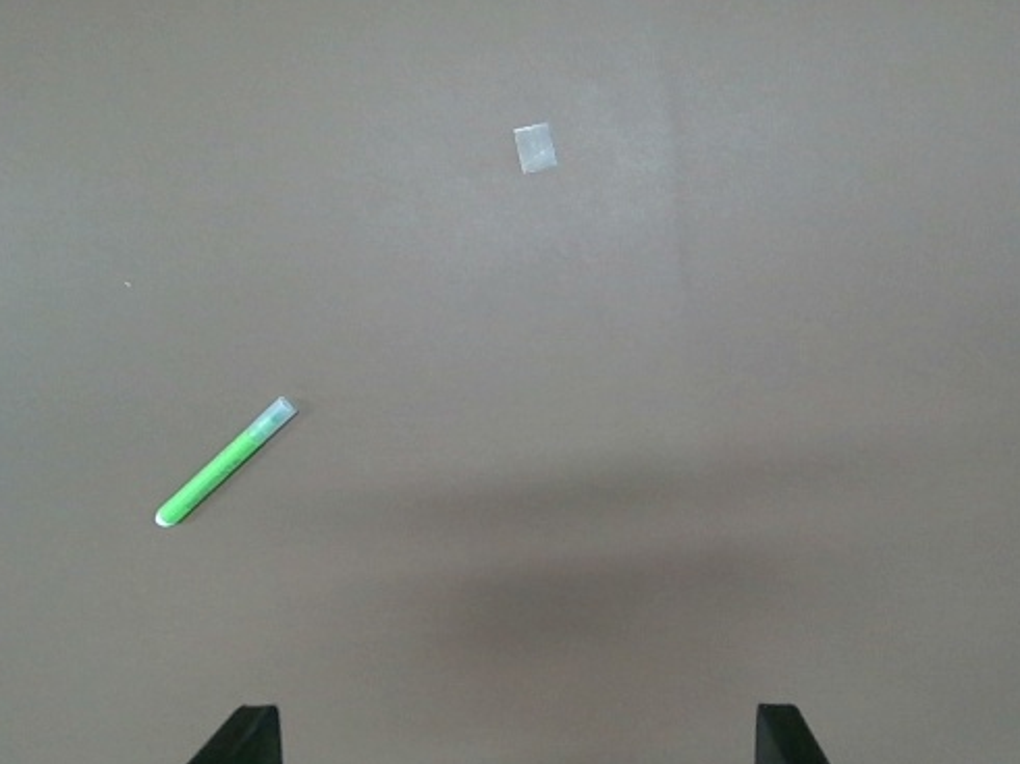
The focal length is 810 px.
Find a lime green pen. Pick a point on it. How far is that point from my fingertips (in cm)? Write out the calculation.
Where the fingertips would meet: at (521, 722), depth ≈ 16.4 cm
Lime green pen: at (248, 441), depth ≈ 57.8 cm
Forward = object depth - fingertip depth = 57.8 - 16.4 = 41.4 cm
Right of the fingertips ≈ -22.2 cm
Down from the fingertips ≈ -4.6 cm
Total distance = sqrt(forward^2 + right^2 + down^2) = sqrt(41.4^2 + (-22.2)^2 + (-4.6)^2) = 47.2 cm
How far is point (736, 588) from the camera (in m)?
0.587
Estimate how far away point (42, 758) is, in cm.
62.5
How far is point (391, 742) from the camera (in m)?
0.614
